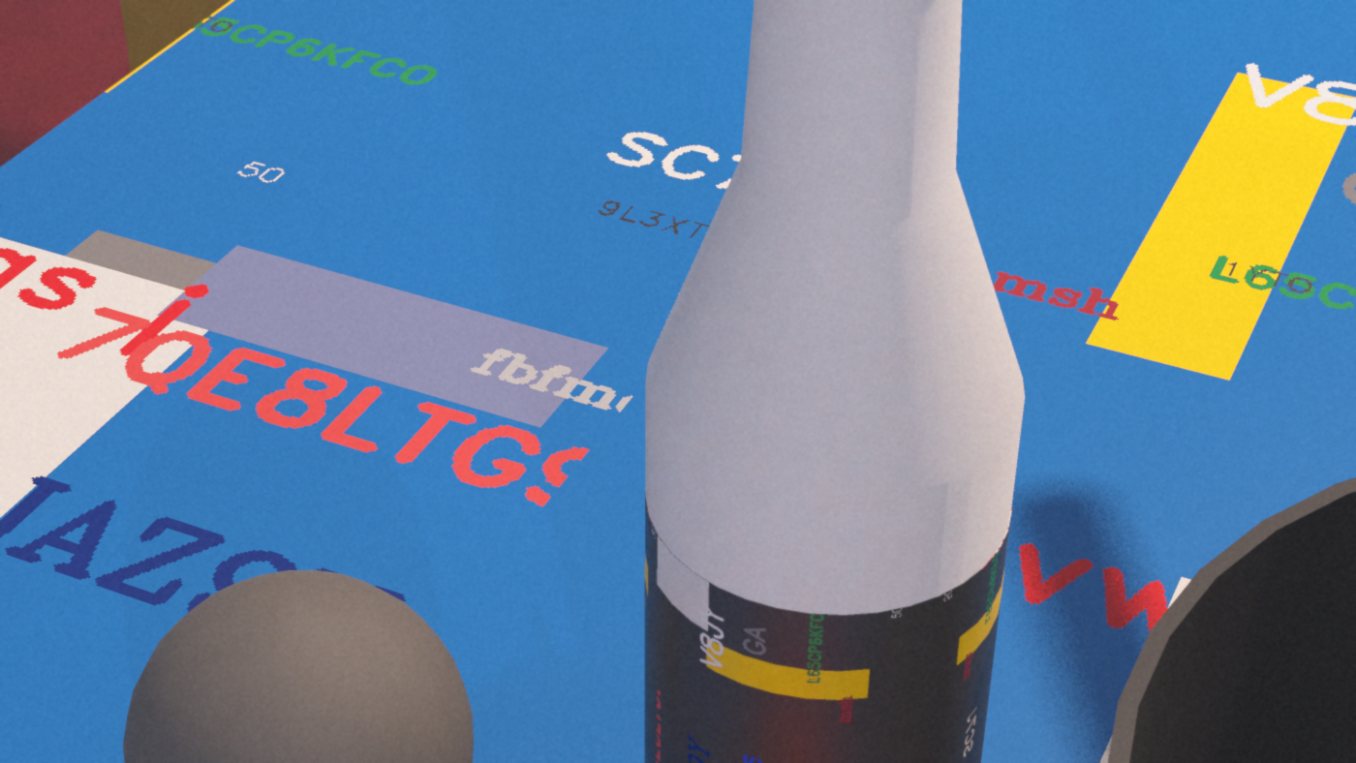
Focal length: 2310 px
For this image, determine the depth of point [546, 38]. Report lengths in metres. ~0.756 m
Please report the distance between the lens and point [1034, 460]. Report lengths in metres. ~0.576 m
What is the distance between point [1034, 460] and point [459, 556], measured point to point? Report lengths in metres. ~0.146 m
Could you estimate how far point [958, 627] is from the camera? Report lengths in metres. ~0.368 m
